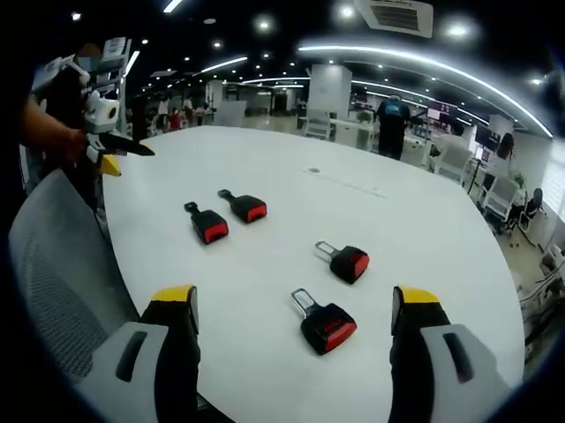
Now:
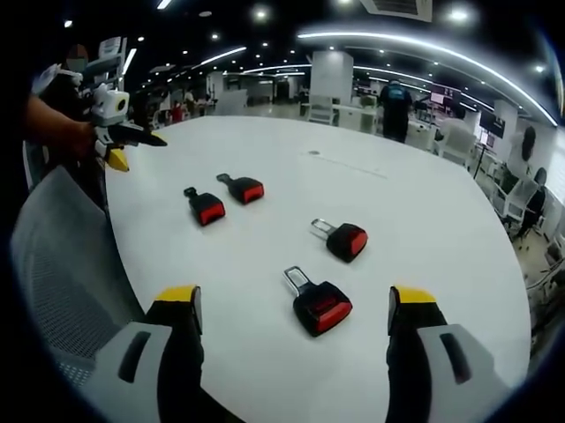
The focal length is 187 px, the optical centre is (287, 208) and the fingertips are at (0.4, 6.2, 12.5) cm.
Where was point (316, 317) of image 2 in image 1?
[324, 337]
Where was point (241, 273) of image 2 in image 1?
[247, 295]
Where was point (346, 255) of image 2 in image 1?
[349, 277]
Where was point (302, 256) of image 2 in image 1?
[306, 277]
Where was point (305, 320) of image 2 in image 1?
[312, 341]
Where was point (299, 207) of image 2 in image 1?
[302, 228]
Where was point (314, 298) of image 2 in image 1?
[321, 319]
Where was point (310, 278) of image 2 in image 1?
[316, 299]
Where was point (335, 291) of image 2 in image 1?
[341, 312]
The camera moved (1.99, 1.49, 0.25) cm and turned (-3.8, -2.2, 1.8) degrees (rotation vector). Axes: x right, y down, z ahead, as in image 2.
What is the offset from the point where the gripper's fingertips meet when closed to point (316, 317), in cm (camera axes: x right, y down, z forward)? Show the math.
Match in image 1: (324, 337)
Lens distortion: too large to triangulate
Depth ≈ 15.9 cm
Right of the camera ≈ 2.8 cm
Down from the camera ≈ 10.7 cm
Offset = (right, down, depth) - fingertips = (2.8, 10.7, 15.9) - (0.4, 6.2, 12.5) = (2.4, 4.5, 3.4) cm
If I closed now, would that point be between the fingertips? no
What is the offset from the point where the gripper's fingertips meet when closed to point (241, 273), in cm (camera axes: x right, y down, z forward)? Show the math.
Match in image 1: (247, 295)
Lens distortion: small
With the camera's turn undone = (247, 295) rotated by (3.8, 2.2, -1.8) degrees = (258, 281)
Parallax in x = 258 - 241 = 17 px
Pixels from centre = 258 - 287 = -29 px
Depth = (focal length · move right - pixels from centre · move ahead) / parallax = (187 · 1.99 - (-29) · 0.25) / 17 = (372.13 - (-7.25)) / 17 = 379.38 / 17 = 22.3 cm
Right of the camera ≈ -5.8 cm
Down from the camera ≈ 8.3 cm
Offset = (right, down, depth) - fingertips = (-5.8, 8.3, 22.3) - (0.4, 6.2, 12.5) = (-6.2, 2.1, 9.8) cm
If I closed now, would that point be between the fingertips? no
